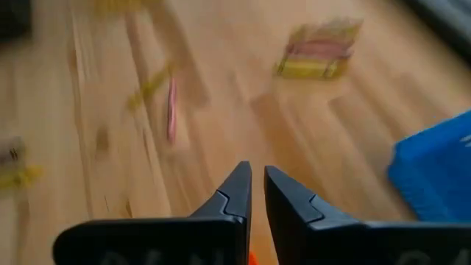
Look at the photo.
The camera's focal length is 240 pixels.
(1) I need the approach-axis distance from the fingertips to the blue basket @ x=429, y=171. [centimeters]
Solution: 12.8 cm
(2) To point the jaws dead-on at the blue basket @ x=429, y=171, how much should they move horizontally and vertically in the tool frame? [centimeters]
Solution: Right 19.3 cm / down 7.3 cm
